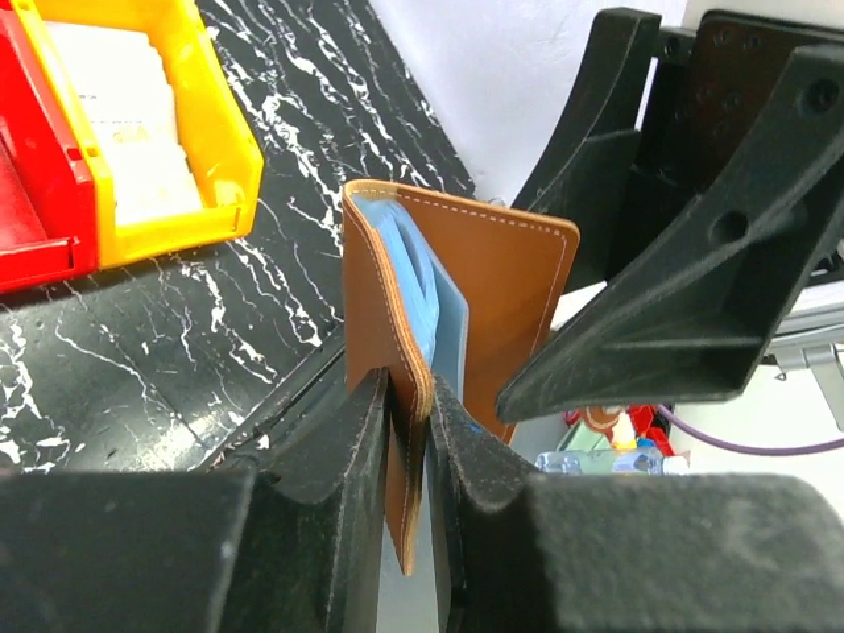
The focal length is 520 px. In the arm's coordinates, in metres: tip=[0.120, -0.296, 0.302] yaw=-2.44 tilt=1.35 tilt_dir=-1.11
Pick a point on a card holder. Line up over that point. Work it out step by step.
Card holder: pixel (499, 263)
Spot straight below the gripper: (91, 458)
Gap right in the image ≈ 0.028 m
Gap up in the image ≈ 0.044 m
Image right, in the arm's axes = (cos(yaw), sin(yaw)) = (cos(-2.44), sin(-2.44)) = (-0.764, -0.645)
Image up, in the arm's axes = (-sin(yaw), cos(yaw)) = (0.645, -0.764)
Move = gap right × image right + gap up × image up = 0.028 × (-0.764, -0.645) + 0.044 × (0.645, -0.764) = (0.007, -0.052) m
Goal = tip + move = (0.120, -0.296) + (0.007, -0.052) = (0.127, -0.348) m
Length of the move = √(0.007² + (-0.052)²) = 0.052 m
Lined up before moving (within 0.02 m)? 0.052 ≥ 0.02, so no
